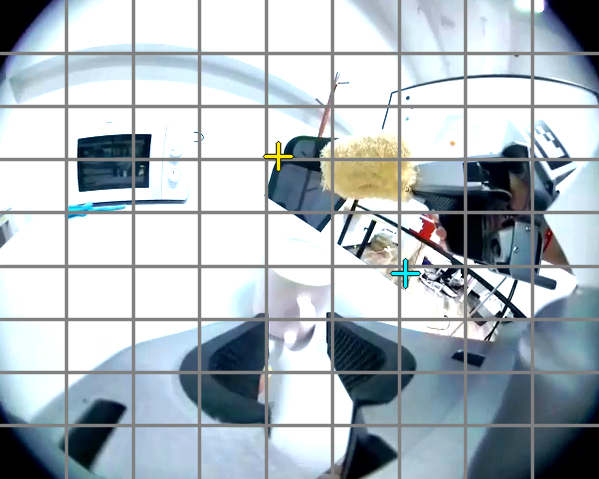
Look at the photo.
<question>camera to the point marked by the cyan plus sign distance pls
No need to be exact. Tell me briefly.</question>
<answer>142 centimeters.</answer>
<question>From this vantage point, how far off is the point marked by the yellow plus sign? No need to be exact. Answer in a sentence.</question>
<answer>I'd say 98 centimeters.</answer>
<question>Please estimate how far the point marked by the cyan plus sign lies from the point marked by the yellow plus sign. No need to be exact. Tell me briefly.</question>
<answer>~168 centimeters</answer>
